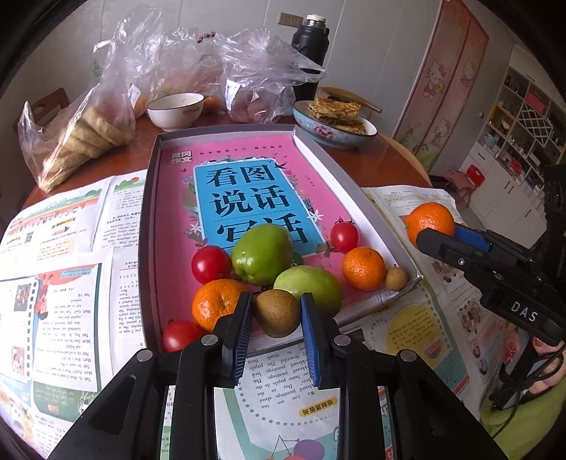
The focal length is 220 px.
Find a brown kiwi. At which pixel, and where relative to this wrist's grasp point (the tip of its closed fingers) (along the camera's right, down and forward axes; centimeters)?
(277,313), offset (-0.1, 0.2, -2.2)

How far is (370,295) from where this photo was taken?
17.5cm

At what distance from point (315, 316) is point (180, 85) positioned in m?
0.50

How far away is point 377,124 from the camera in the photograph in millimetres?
1301

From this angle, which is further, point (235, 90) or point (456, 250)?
point (235, 90)

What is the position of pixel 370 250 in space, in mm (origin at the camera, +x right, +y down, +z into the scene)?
(80, 7, 178)

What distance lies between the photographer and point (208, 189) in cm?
23.9

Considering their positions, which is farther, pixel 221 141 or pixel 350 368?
pixel 221 141

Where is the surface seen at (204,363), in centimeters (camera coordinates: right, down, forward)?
(-2.7, 4.3, 6.6)

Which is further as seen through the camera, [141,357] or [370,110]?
[370,110]

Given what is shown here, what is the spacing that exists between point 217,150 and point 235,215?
0.457ft

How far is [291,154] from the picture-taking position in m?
0.32

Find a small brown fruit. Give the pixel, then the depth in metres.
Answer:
(395, 279), 0.167 metres

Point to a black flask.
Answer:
(310, 53)

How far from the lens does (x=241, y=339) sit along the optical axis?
82 millimetres

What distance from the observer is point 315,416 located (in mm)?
122

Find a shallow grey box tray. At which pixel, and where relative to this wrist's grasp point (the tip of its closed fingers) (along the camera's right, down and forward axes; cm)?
[149, 226], offset (-12.0, -4.9, 4.6)

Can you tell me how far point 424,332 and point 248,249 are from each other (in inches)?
7.71

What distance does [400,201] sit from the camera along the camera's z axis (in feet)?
1.02

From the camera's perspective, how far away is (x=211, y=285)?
13.3cm

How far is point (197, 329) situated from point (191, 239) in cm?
9.7

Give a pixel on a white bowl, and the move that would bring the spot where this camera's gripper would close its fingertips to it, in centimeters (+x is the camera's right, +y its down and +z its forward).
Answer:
(175,111), offset (-17.7, -25.8, 16.6)
